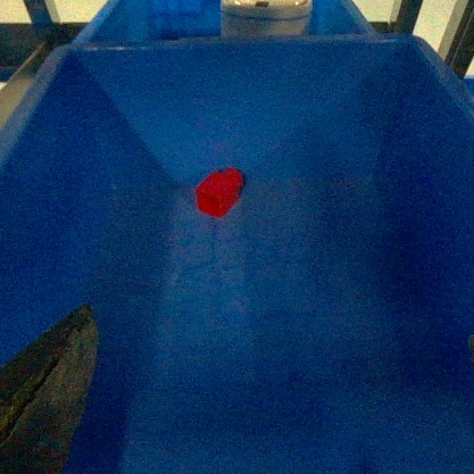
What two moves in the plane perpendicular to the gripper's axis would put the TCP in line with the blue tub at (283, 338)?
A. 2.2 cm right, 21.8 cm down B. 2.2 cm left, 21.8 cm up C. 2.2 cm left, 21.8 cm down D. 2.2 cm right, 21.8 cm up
A.
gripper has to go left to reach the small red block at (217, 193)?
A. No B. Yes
B.
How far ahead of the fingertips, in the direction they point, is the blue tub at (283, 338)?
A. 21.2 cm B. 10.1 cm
A.
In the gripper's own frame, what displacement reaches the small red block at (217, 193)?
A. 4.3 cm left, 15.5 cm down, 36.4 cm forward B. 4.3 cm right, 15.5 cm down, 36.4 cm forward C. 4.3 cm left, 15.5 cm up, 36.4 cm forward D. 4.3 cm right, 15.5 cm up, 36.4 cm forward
A.
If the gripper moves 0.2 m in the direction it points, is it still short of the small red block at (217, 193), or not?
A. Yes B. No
A.
